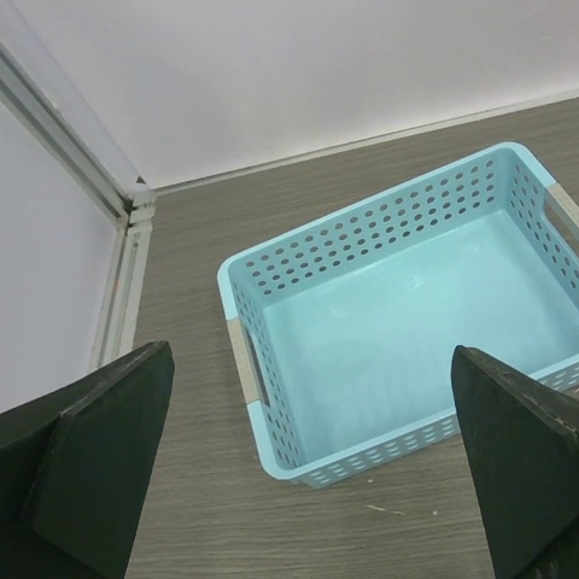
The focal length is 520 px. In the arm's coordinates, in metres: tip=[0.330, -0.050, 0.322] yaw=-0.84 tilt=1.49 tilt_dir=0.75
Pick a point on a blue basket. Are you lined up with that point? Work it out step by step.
Blue basket: at (413, 350)
Where the gripper would land if it went straight down: (417, 541)
Gap right in the picture ≈ 0.014 m
Gap up in the picture ≈ 0.155 m
Picture right, in the arm's axes = (cos(yaw), sin(yaw)) = (cos(-0.84), sin(-0.84)) = (0.667, -0.745)
Picture up, in the arm's axes = (-sin(yaw), cos(yaw)) = (0.745, 0.667)
Move = gap right × picture right + gap up × picture up = 0.014 × (0.667, -0.745) + 0.155 × (0.745, 0.667) = (0.125, 0.093) m
Goal = tip + move = (0.330, -0.050) + (0.125, 0.093) = (0.455, 0.043) m
Length of the move = √(0.125² + 0.093²) = 0.156 m
Lined up (within 0.02 m)? 0.156 ≥ 0.02, so no
